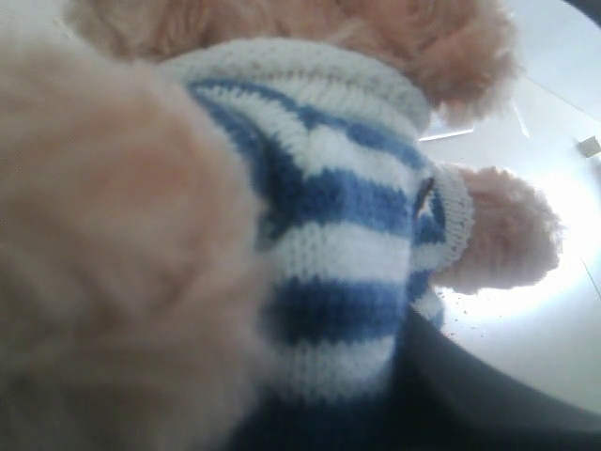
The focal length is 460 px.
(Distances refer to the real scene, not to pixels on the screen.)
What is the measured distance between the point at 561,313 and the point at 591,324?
9.6 centimetres

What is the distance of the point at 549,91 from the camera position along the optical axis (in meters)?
1.282

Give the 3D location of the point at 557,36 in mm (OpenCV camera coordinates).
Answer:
(569, -371, 1029)

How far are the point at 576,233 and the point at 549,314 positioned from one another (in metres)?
0.289

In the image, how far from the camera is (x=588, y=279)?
0.806m

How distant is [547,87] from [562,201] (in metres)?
0.519

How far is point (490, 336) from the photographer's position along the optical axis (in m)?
0.535

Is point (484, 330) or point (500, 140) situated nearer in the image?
point (484, 330)

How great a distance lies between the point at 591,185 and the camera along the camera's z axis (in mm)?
1107

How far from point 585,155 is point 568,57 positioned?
258mm

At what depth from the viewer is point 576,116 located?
4.540ft

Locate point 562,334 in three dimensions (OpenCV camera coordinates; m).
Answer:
(0.367, 0.180, 0.649)

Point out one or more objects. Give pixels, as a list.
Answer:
- teddy bear (319, 197)

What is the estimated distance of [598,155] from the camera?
1332 millimetres

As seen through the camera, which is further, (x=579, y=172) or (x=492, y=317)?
(x=579, y=172)

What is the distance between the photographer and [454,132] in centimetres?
69.3

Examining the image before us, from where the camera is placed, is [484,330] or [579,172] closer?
[484,330]

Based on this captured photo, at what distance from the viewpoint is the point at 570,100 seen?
4.555 ft
